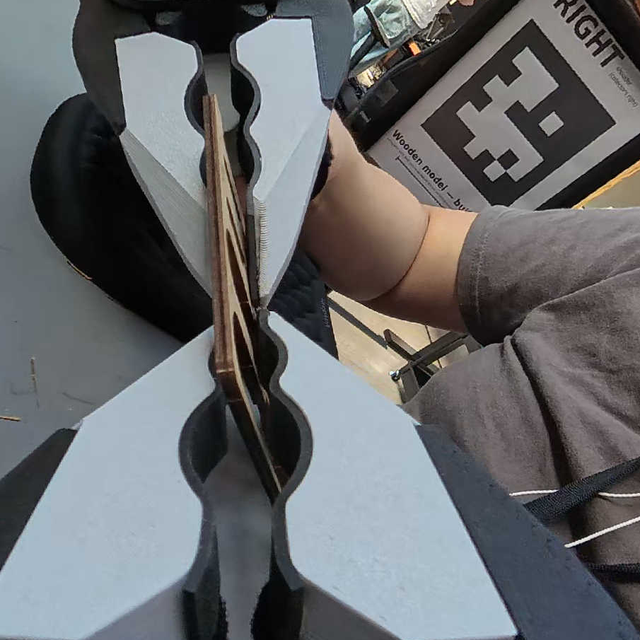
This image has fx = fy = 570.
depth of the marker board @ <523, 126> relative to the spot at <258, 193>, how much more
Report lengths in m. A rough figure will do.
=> approx. 0.57 m
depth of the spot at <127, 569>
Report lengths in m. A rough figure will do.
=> approx. 0.07 m
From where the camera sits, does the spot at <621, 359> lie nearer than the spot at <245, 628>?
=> no
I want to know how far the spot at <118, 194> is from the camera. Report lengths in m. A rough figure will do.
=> approx. 0.23 m
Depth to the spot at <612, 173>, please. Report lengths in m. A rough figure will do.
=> approx. 0.73 m
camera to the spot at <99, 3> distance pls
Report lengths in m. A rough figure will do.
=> approx. 0.19 m
